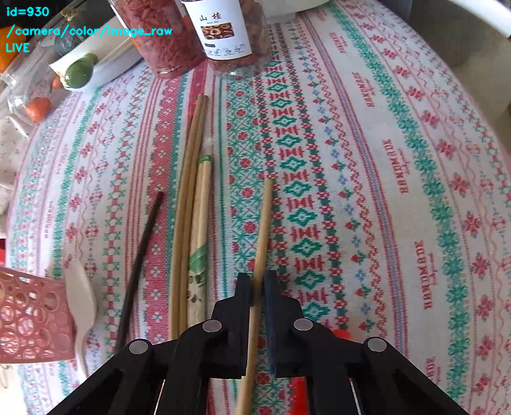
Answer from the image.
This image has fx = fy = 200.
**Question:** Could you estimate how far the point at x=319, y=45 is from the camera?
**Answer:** 0.182 metres, roughly.

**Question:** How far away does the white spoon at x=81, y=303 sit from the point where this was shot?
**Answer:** 0.129 metres.

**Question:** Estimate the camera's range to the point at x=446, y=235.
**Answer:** The camera is 0.112 metres from the point at x=446, y=235.

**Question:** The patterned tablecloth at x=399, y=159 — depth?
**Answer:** Roughly 0.134 metres.

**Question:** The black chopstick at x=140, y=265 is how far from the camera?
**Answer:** It's about 0.142 metres away.

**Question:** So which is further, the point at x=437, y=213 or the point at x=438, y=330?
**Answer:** the point at x=437, y=213

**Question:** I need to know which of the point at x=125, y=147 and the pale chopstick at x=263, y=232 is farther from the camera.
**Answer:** My answer is the point at x=125, y=147.

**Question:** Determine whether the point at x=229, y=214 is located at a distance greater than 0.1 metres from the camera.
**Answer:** yes

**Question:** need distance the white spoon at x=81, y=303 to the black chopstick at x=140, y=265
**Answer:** The distance is about 0.062 metres.

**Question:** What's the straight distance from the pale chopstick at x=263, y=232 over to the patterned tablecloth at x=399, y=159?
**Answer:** About 0.104 metres apart.

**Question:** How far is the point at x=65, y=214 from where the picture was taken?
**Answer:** Roughly 0.171 metres.

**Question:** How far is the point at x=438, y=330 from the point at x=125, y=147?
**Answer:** Somewhere around 0.272 metres.

